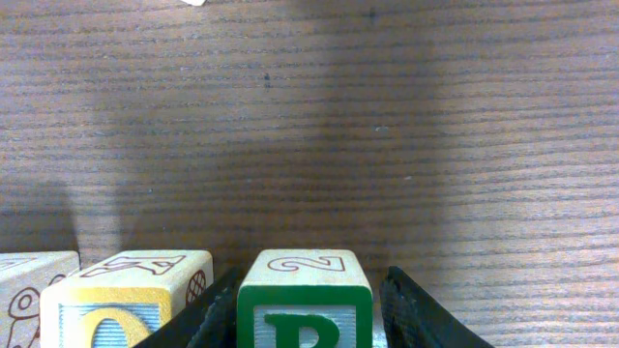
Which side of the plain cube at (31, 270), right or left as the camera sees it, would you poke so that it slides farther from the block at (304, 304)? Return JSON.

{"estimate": "right"}

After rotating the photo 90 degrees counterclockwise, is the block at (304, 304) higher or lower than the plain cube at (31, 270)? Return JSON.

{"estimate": "higher"}

